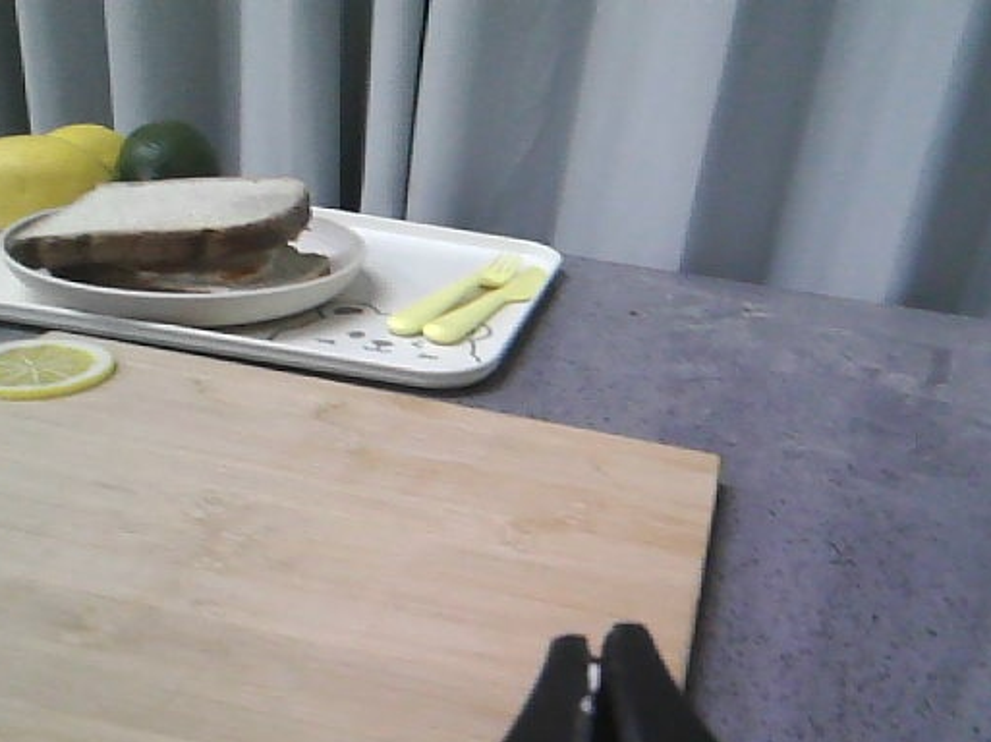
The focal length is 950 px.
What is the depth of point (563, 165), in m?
0.751
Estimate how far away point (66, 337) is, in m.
0.459
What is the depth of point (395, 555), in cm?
32.7
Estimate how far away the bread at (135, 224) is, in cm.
50.1
